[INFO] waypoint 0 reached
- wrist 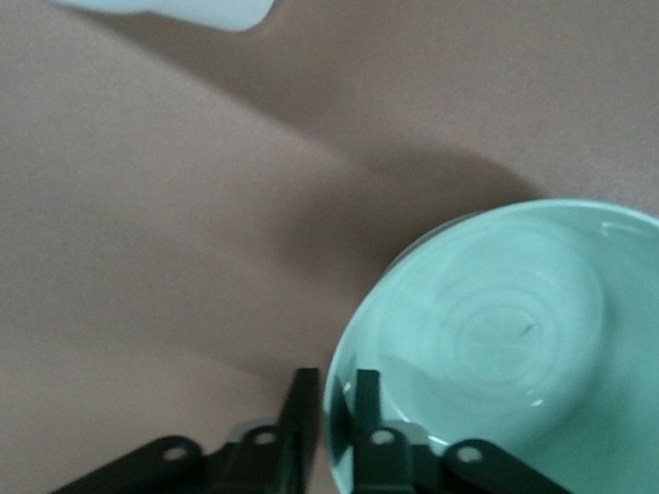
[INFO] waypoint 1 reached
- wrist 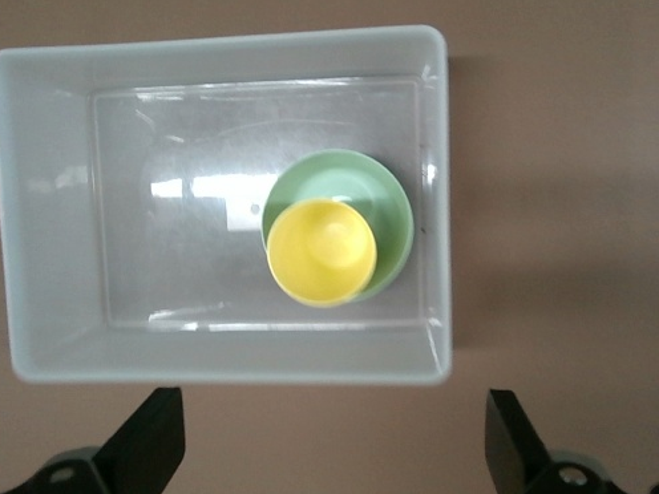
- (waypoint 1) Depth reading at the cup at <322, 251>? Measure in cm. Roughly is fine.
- The image puts the cup at <322, 251> at a depth of 39 centimeters.
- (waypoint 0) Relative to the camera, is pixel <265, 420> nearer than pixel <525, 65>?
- yes
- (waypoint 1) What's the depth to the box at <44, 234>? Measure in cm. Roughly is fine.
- From where the picture was taken, the box at <44, 234> is about 42 centimeters away.
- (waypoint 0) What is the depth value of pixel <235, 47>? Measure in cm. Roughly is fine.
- From where the picture was taken, pixel <235, 47> is about 16 centimeters away.
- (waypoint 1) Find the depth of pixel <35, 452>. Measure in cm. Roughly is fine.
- The distance between the lens and pixel <35, 452> is 52 centimeters.
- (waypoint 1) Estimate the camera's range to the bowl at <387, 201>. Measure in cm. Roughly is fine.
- Measured from the camera, the bowl at <387, 201> is 41 centimeters away.
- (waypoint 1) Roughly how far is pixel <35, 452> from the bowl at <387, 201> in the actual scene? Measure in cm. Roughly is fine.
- The vector from pixel <35, 452> to the bowl at <387, 201> has a length of 41 centimeters.
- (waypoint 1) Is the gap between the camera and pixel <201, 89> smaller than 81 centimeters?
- yes
